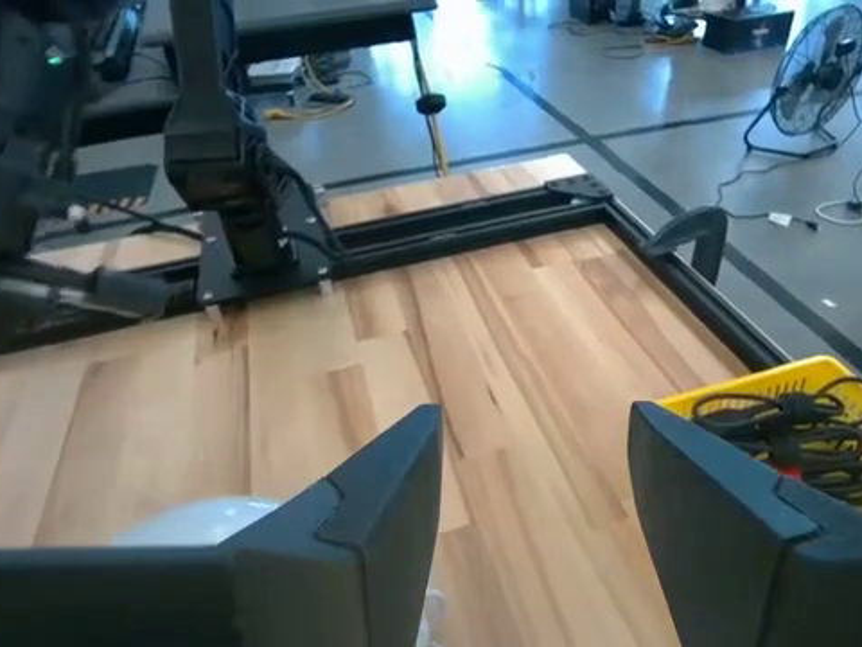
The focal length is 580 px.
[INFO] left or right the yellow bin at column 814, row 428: right
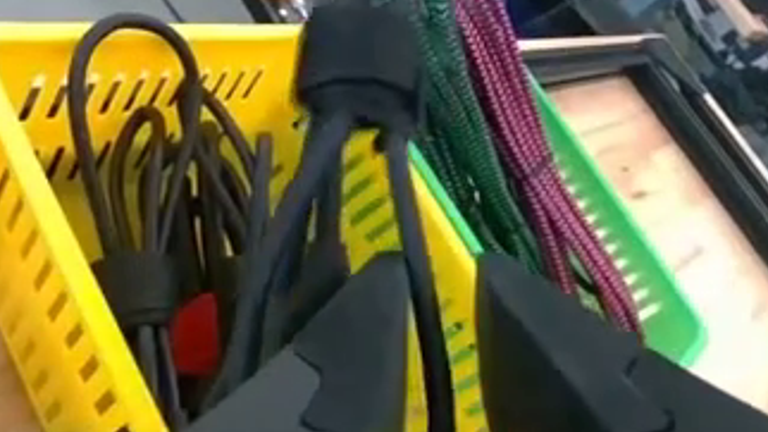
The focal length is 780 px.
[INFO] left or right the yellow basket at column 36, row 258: left
